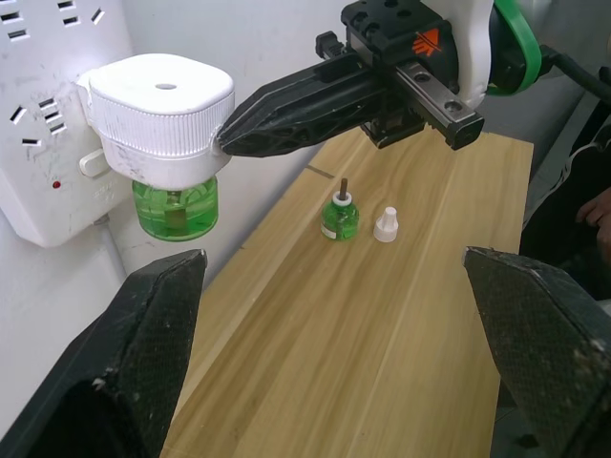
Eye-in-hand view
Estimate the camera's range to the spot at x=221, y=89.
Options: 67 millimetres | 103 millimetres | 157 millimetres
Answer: 157 millimetres
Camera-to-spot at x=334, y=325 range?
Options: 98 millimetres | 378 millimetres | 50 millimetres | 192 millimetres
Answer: 378 millimetres
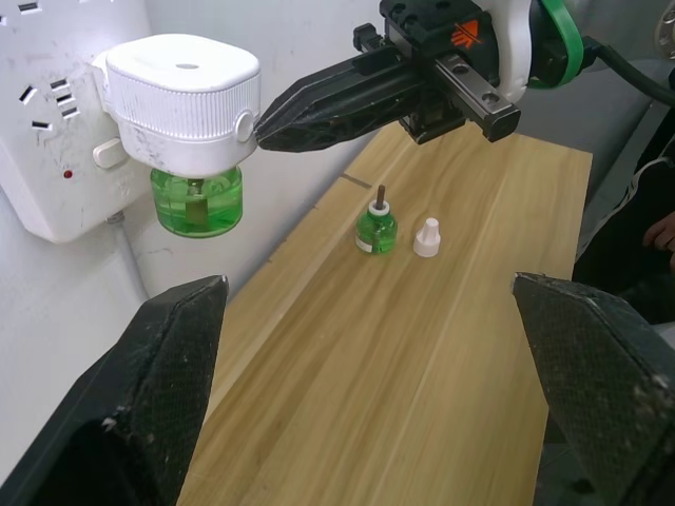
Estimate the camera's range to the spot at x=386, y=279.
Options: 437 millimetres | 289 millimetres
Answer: 437 millimetres
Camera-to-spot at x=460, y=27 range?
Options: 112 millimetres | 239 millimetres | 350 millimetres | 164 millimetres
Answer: 164 millimetres
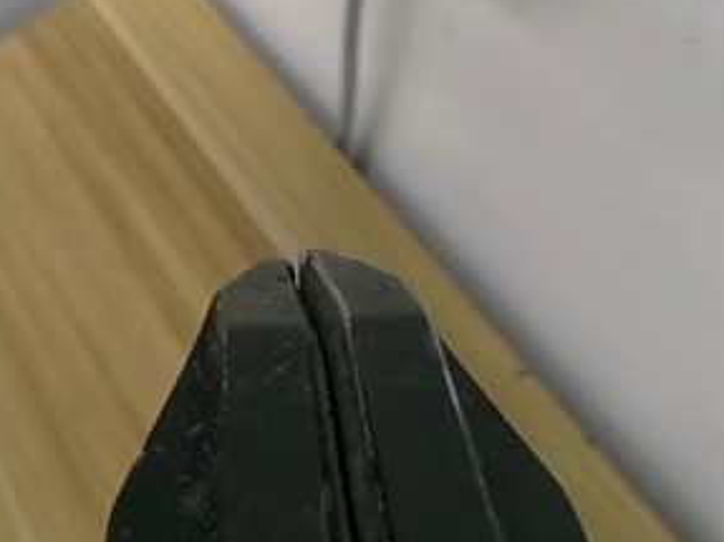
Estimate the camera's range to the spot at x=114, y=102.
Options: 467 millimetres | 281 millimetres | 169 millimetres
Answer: 467 millimetres
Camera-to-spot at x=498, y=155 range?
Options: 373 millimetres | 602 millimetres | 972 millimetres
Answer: 373 millimetres
